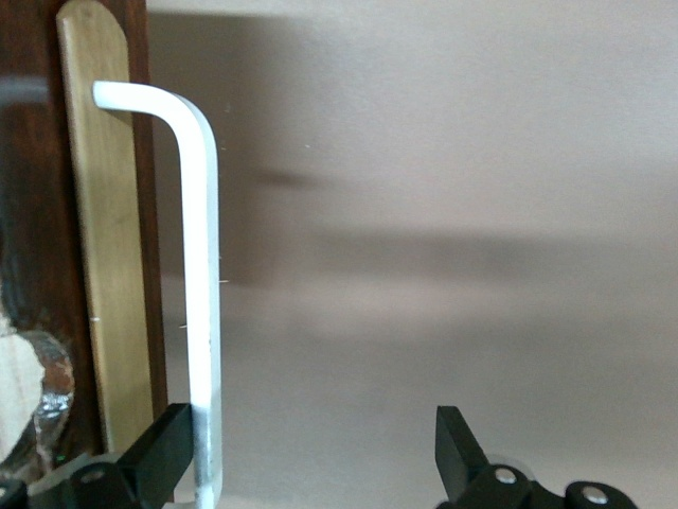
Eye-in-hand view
lens-to-pixel (583, 101) distance (inches): 9.6
pixel (204, 178) z-depth (inches): 4.8
pixel (81, 246) distance from pixel (583, 101) (inches): 10.6
more distant: pixel (81, 246) or pixel (554, 300): pixel (554, 300)
line length pixel (204, 178) to pixel (573, 142) (inches): 9.0
pixel (573, 142) distance from viewpoint (inches): 9.8
